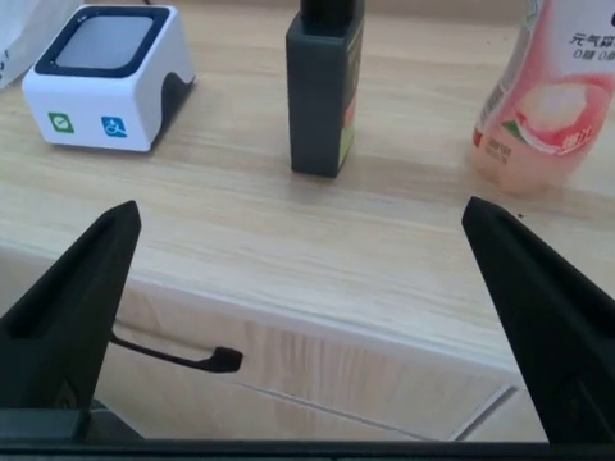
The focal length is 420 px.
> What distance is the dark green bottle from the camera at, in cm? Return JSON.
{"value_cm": 24.4}
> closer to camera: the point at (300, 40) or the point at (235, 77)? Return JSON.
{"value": "point at (300, 40)"}
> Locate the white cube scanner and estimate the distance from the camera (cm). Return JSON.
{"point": [103, 74], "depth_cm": 28.8}
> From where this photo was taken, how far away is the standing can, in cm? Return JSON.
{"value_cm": null}
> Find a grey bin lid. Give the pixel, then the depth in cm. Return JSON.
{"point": null, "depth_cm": null}
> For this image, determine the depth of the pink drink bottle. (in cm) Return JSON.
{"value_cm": 23.1}
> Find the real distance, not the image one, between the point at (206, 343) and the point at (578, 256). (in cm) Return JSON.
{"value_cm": 24.8}
